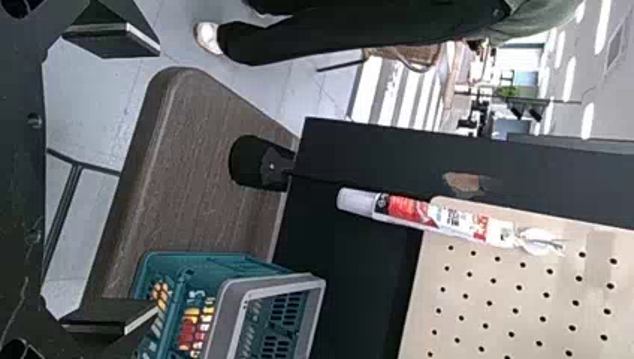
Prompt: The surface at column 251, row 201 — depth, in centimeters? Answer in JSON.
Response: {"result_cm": 55.6}

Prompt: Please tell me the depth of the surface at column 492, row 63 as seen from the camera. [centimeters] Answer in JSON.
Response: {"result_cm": 514.8}

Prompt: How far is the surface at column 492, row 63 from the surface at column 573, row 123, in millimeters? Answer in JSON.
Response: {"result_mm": 1650}

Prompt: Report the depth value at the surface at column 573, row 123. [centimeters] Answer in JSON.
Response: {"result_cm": 404.1}

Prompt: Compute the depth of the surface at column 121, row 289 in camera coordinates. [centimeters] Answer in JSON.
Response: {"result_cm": 36.4}

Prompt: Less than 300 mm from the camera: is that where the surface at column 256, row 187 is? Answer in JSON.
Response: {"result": false}

